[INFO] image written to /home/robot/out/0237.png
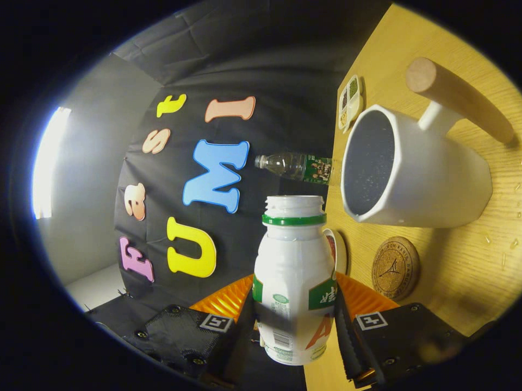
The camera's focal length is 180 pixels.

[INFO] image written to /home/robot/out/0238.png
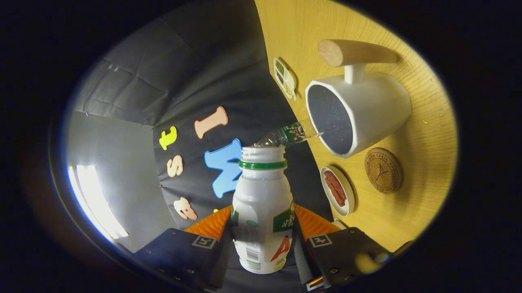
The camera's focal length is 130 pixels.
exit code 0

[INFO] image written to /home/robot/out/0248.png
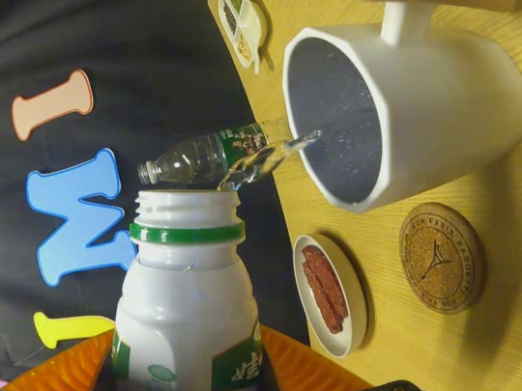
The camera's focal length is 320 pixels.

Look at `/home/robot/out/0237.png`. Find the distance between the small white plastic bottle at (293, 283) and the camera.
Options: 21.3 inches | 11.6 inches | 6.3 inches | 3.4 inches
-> 3.4 inches
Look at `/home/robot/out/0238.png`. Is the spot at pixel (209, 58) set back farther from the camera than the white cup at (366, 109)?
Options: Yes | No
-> Yes
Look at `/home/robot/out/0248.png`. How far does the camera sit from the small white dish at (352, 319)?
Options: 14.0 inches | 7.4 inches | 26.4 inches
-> 14.0 inches
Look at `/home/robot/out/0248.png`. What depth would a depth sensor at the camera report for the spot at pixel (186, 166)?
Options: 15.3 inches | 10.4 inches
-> 15.3 inches
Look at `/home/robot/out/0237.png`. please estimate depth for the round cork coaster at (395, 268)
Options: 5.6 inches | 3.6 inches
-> 5.6 inches
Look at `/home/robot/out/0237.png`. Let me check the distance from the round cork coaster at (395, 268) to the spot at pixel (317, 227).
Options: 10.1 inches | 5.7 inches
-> 5.7 inches
